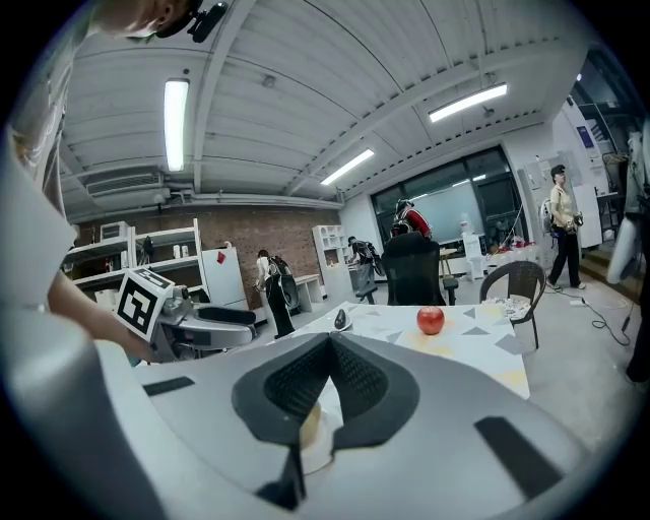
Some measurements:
Say the depth of the spot at pixel (470, 266). Report lengths in feet. Round it.
Answer:
The camera is 7 ft from the spot at pixel (470, 266).
What is the direct line distance between the spot at pixel (250, 272) and the spot at pixel (397, 293), in feet? Round it.
Answer:
The distance is about 9 ft.
distance camera the spot at pixel (250, 272)
Report lengths in feet. Round it.
Answer:
I'd estimate 9 ft.
What distance is the spot at pixel (397, 293) from the camera at, in feet? Round it.
Answer:
The spot at pixel (397, 293) sits about 4 ft away.
how far between the spot at pixel (285, 257) and the spot at pixel (459, 297)
Report lengths in feet. Round it.
Answer:
approx 11 ft
How far is the spot at pixel (445, 194) located from the spot at pixel (205, 244), in feet? Round it.
Answer:
I get 17 ft.
What's the distance to the spot at pixel (285, 257) from the camera position, in feet? Round it.
Answer:
Approximately 11 ft.
